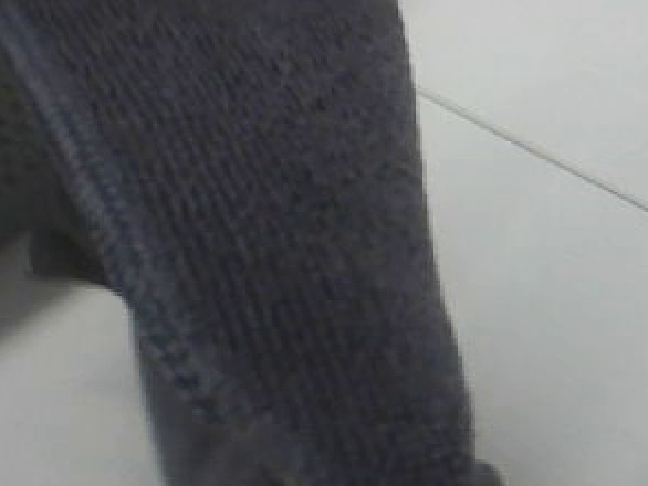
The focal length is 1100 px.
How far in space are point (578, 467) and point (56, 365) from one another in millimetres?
214

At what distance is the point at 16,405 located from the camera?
0.45 metres

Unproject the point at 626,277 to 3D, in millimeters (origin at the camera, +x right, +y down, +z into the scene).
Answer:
(143, 16, 511)

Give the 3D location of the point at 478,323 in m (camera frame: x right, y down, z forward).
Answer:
(0.069, 0.036, 0.486)

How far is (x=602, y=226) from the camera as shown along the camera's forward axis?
0.53 metres

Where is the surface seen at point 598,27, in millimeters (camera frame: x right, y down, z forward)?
(161, -127, 643)

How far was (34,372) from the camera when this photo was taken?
18.01 inches

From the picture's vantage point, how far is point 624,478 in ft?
1.42

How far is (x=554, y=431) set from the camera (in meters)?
0.45

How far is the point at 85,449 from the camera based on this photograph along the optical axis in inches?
17.06

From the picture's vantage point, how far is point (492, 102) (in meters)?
0.59

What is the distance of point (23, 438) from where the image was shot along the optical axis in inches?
17.15

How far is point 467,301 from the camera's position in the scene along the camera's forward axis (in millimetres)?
495

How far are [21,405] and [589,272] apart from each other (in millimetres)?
256
